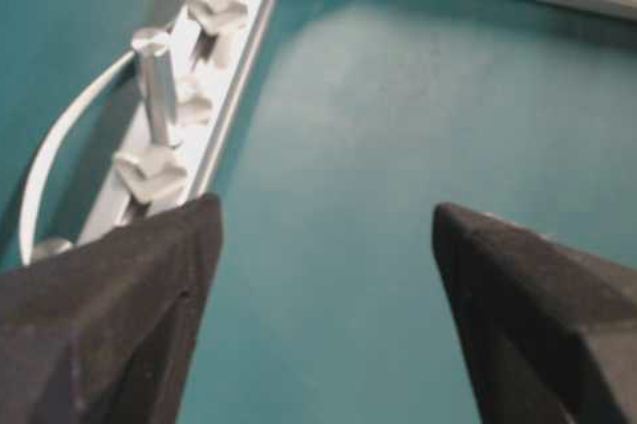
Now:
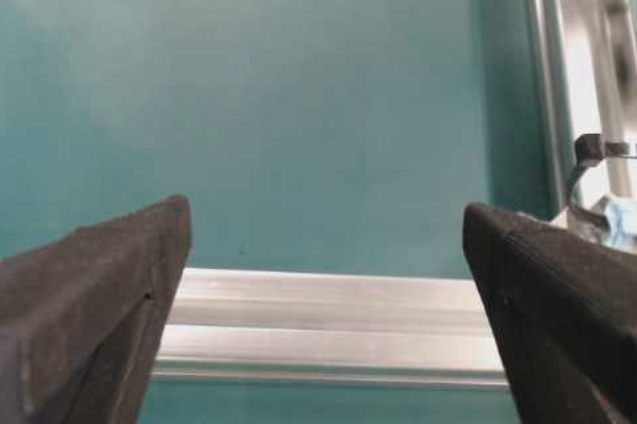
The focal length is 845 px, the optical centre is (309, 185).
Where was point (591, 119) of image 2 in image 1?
out of view
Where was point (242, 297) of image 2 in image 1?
out of view
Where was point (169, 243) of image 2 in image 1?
on the gripper
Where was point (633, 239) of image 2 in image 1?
out of view
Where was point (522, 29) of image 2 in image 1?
out of view
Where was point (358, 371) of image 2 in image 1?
out of view
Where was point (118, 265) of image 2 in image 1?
on the gripper
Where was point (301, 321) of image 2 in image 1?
out of view
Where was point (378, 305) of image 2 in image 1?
out of view
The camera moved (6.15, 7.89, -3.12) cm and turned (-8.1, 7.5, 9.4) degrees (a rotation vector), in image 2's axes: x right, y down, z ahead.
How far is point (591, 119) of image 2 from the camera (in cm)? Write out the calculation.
In image 1: out of view, so can't triangulate
Estimated depth ≈ 30.5 cm
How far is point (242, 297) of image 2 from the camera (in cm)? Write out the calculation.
In image 1: out of view, so can't triangulate
Estimated depth ≈ 26.4 cm
